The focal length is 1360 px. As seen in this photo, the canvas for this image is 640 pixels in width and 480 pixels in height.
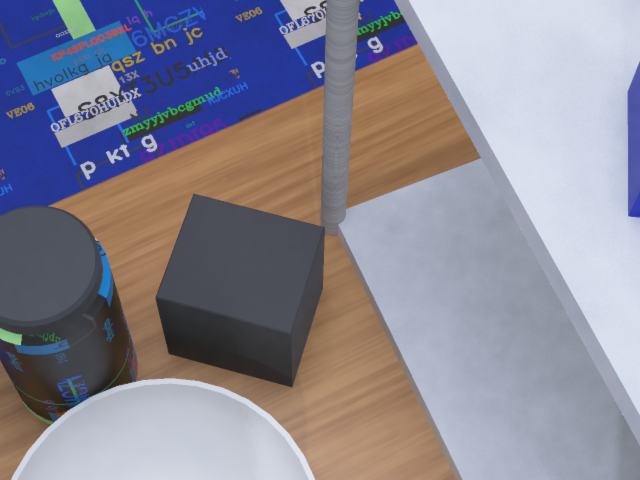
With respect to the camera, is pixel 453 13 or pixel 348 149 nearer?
pixel 453 13

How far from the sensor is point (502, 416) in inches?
30.10

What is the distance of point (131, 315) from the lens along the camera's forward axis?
805 mm

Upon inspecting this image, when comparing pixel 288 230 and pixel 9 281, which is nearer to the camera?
pixel 9 281

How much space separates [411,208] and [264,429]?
0.567ft

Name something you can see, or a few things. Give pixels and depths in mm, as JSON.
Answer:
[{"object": "box", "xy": [242, 289], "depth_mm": 722}]

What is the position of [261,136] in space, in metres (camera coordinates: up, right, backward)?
(0.065, -0.037, -0.860)

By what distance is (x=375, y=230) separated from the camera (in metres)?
0.815

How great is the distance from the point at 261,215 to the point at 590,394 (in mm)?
213

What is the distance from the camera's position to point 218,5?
5.406ft

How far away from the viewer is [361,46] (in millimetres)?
1624

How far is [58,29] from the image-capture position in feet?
5.347

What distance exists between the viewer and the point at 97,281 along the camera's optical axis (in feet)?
2.144

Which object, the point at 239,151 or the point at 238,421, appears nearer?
the point at 238,421

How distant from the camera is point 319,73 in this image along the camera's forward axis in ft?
5.271

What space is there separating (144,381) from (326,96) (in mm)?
182

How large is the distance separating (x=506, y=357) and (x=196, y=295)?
18.6 centimetres

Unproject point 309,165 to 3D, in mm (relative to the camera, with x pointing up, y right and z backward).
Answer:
(47, -7, -851)
